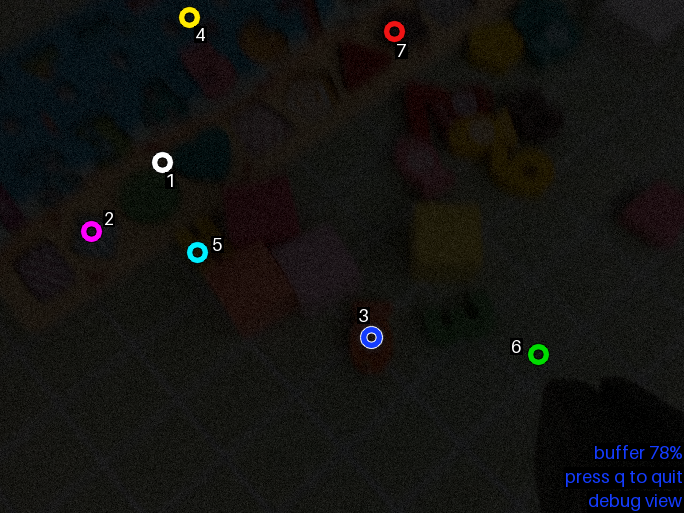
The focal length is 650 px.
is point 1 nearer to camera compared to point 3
no
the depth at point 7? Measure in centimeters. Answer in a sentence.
The depth is 41.8cm.
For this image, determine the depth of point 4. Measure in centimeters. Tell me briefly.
42.6cm from the camera.
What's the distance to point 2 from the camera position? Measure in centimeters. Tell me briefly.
Roughly 40.2cm from the viewpoint.
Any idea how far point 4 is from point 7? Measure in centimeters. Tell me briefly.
roughly 13.4cm
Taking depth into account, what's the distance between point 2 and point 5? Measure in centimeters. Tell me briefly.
Just about 7.3cm.
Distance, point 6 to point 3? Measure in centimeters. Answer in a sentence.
It's about 9.3cm.
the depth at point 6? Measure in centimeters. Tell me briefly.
36.1cm.
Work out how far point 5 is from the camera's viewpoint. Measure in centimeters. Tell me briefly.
38.2cm.
